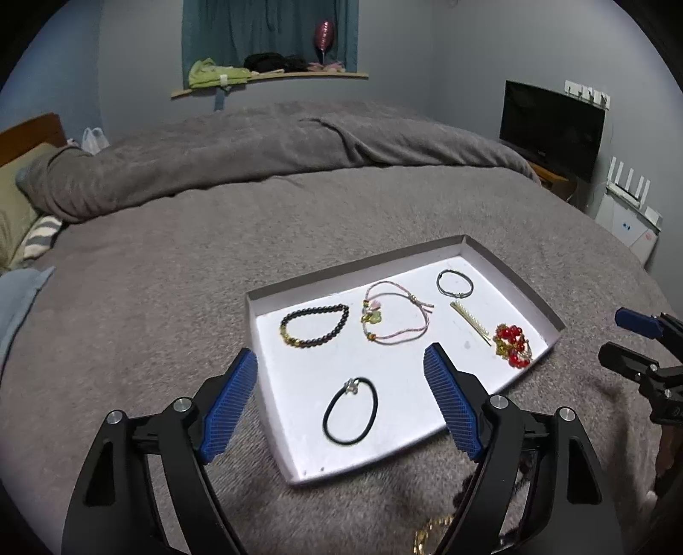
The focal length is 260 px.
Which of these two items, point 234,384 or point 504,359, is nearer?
point 234,384

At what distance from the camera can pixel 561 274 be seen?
1.029ft

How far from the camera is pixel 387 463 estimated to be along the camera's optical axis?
15.9 centimetres

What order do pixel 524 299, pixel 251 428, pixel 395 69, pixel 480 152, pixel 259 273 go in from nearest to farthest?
pixel 251 428 → pixel 524 299 → pixel 259 273 → pixel 480 152 → pixel 395 69

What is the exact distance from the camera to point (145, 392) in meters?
0.19

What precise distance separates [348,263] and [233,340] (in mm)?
147

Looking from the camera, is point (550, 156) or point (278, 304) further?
point (550, 156)

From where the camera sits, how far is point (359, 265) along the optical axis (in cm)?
29.4

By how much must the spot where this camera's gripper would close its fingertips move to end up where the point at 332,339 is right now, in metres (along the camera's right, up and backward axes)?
(-0.009, -0.021, -0.123)

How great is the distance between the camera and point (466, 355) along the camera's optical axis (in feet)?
0.75

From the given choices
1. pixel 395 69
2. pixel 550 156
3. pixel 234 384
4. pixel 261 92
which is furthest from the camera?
pixel 395 69

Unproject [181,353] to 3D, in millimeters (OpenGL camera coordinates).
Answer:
(-167, -74, -231)

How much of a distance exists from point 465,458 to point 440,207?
43.8 centimetres

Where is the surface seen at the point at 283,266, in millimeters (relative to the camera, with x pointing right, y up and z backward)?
(-77, 21, -340)

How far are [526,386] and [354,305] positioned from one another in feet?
0.67

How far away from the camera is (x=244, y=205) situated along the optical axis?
1.595 ft

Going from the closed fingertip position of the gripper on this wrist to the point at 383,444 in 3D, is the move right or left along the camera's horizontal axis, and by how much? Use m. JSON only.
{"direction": "right", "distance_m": 0.032}

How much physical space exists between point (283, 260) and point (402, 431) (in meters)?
0.26

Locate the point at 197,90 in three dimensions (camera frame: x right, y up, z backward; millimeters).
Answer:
(-1097, 1463, -1376)

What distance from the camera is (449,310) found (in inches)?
10.78

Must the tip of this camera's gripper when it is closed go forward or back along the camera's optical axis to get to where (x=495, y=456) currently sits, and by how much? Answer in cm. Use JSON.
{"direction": "back", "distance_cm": 8.1}

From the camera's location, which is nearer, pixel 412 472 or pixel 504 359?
pixel 412 472

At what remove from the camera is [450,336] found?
0.816 ft

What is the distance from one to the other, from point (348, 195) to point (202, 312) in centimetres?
35.8

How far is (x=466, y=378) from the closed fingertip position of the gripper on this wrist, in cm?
6.5

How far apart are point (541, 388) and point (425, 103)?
268.6cm

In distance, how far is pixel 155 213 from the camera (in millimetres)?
476
